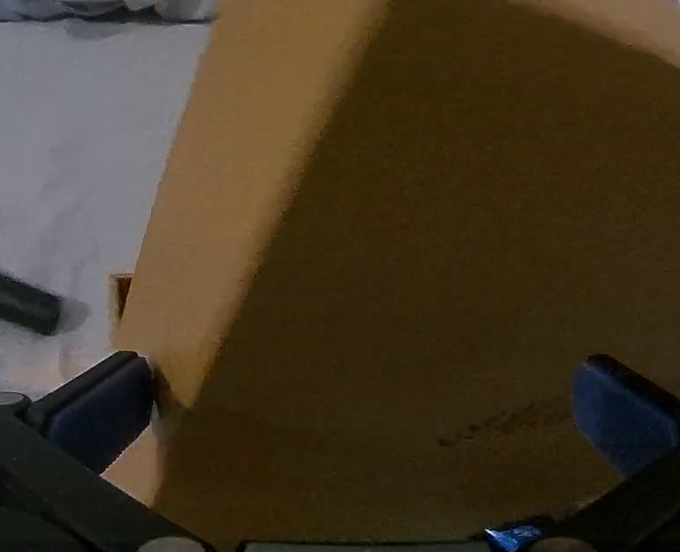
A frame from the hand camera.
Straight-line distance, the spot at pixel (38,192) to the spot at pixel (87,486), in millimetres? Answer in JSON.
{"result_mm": 508}

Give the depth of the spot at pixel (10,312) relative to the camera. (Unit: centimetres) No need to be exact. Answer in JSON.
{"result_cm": 42}

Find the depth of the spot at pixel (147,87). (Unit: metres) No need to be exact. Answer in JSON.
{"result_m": 0.66}

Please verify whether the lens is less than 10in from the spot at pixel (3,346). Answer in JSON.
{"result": false}

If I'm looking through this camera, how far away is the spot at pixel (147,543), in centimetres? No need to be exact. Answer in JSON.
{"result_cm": 7}

